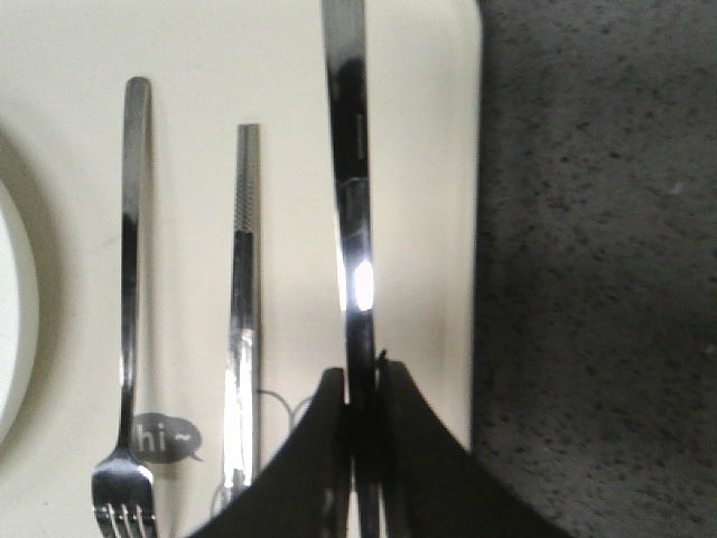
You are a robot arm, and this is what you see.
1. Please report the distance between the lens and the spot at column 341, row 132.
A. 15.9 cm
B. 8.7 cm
B. 8.7 cm
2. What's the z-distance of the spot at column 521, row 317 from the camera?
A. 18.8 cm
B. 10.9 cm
A. 18.8 cm
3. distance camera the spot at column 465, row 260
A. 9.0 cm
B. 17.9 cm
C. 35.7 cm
B. 17.9 cm
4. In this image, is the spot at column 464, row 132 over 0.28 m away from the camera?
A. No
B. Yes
A. No
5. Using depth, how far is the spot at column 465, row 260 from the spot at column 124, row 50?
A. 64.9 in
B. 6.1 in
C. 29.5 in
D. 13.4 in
B. 6.1 in
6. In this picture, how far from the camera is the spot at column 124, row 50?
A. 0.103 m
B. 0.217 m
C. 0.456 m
B. 0.217 m
